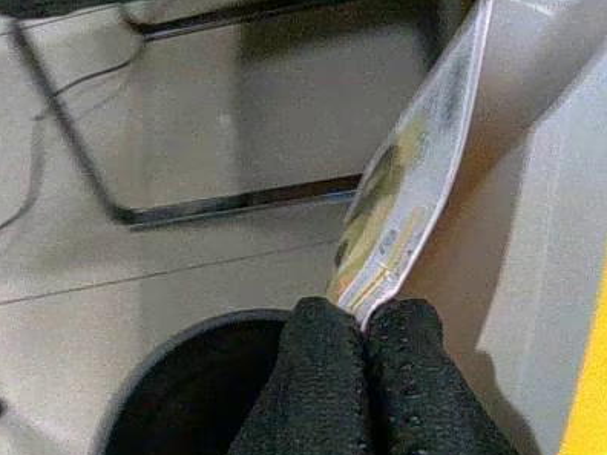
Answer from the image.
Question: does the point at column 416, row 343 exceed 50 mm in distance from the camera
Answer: Yes

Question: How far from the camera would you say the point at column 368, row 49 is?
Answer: 90.9 cm

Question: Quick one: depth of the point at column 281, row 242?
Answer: 80.1 cm

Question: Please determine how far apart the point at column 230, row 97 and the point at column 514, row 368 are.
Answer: 86.8 cm

